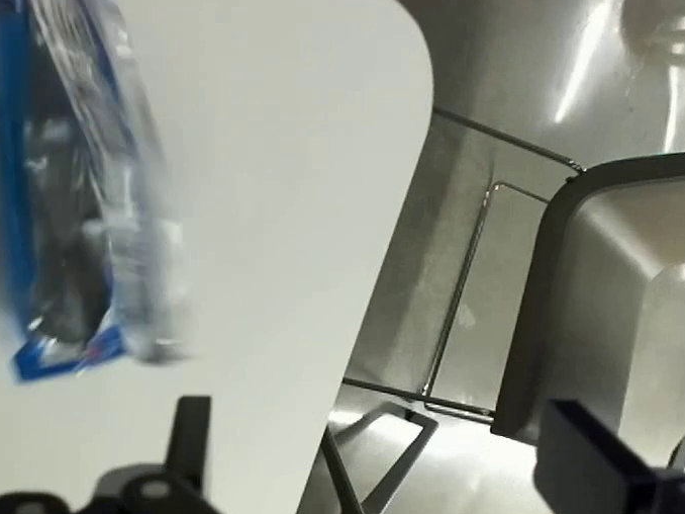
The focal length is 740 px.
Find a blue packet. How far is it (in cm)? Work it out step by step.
Pixel: (70, 193)
Opposite edges: (0, 186), (163, 172)
Apparent span = √((163 − 0)² + (186 − 172)²) = 164 px
Physical span ≈ 5.5 cm
Distance = focal length × physical span ÷ apparent span = 740 × 5.5 ÷ 164 = 24.8 cm
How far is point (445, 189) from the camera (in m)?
1.689
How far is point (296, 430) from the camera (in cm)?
38.9
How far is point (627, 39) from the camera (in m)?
2.217
